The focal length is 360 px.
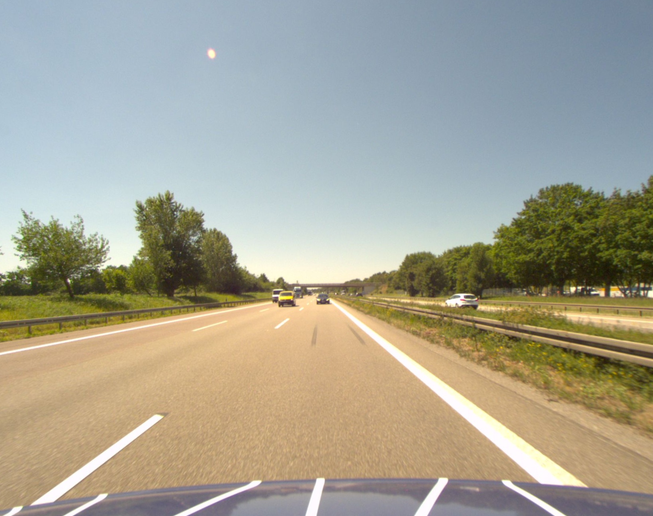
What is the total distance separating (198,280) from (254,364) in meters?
46.0

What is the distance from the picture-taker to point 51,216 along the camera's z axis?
28041 mm

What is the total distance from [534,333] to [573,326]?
74 centimetres

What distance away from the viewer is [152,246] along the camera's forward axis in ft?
146

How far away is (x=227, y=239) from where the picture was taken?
78.0 metres

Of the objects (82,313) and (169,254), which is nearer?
(82,313)

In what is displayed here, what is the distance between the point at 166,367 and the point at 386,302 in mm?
17933

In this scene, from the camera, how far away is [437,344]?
10.5m

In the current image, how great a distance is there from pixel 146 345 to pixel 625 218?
5325 centimetres

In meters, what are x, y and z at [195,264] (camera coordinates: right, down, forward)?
(-18.19, 1.13, 49.94)

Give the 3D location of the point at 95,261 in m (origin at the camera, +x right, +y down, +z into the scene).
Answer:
(-18.68, 0.43, 29.03)

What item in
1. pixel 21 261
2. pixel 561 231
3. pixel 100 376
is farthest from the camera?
pixel 561 231

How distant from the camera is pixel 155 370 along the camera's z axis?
26.2 ft

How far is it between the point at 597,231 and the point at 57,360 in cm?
5596

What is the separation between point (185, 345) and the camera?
12.1m

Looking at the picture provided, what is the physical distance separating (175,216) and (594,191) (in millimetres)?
66505

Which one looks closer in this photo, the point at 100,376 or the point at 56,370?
the point at 100,376

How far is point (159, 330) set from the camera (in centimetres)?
1793

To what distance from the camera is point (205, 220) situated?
5589 centimetres

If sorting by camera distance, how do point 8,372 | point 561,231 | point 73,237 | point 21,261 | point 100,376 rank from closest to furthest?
point 100,376, point 8,372, point 21,261, point 73,237, point 561,231

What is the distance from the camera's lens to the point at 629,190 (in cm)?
4540

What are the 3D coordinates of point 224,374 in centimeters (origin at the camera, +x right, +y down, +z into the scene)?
(-216, 247, 735)

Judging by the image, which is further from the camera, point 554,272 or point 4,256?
point 554,272
